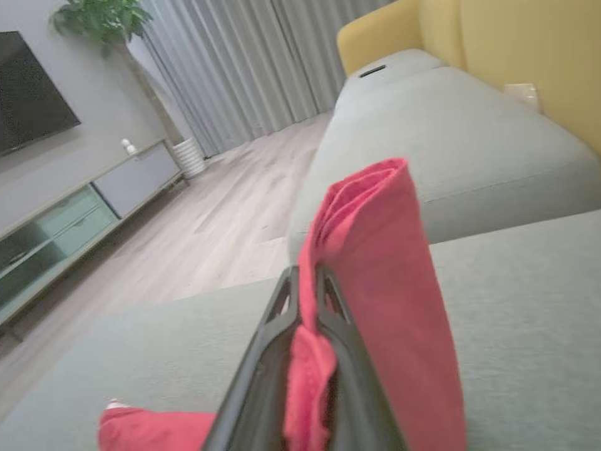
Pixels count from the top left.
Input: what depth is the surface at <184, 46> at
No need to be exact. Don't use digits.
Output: Twelve feet.
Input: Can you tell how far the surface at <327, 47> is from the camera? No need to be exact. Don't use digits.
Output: Eleven feet.
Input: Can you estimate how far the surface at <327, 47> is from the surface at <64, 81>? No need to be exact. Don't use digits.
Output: Eight feet.
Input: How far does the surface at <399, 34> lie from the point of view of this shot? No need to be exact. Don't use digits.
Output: Eight feet.
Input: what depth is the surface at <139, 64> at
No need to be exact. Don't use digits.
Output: Eleven feet.
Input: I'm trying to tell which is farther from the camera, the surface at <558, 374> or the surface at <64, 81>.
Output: The surface at <64, 81>.
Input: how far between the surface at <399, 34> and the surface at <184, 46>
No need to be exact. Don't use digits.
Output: Eight feet.
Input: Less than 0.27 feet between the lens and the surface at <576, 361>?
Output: No.
